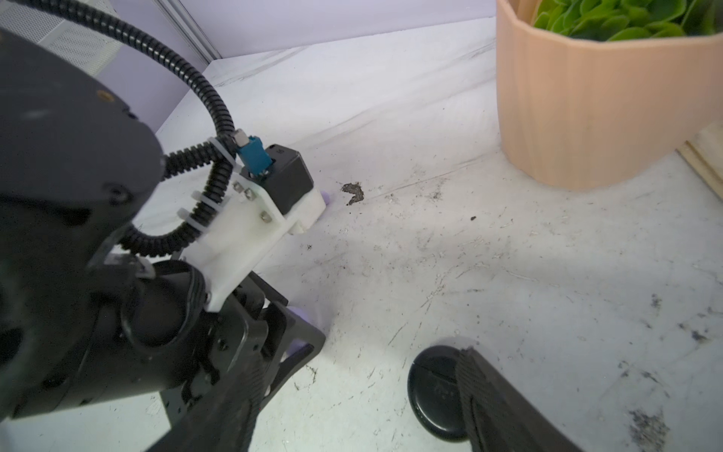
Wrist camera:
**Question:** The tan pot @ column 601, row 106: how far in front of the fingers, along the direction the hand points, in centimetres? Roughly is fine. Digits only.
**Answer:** 8

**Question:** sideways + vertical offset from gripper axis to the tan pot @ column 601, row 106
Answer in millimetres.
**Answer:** 127 right and 77 up

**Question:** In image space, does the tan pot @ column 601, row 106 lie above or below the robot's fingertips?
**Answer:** above

